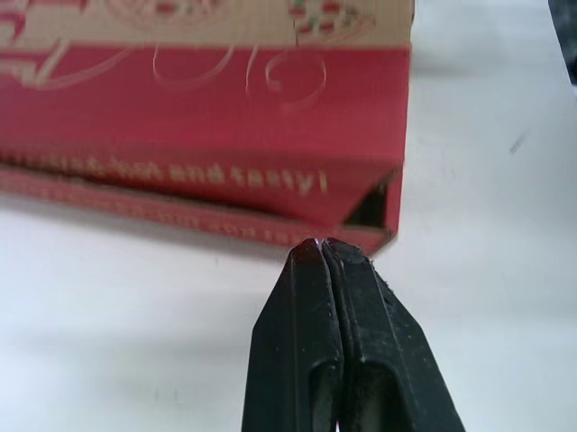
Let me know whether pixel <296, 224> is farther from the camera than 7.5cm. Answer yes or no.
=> Yes
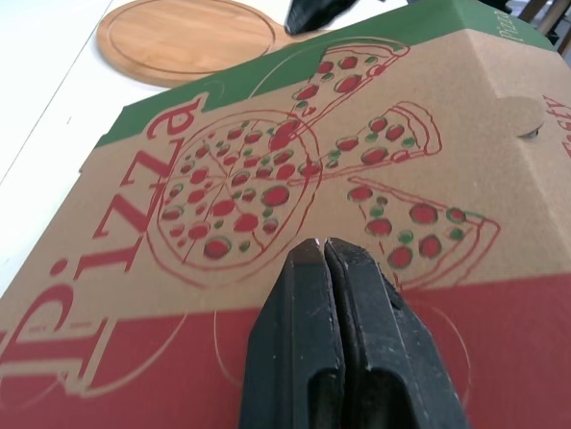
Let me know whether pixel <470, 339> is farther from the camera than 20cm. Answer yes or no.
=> No
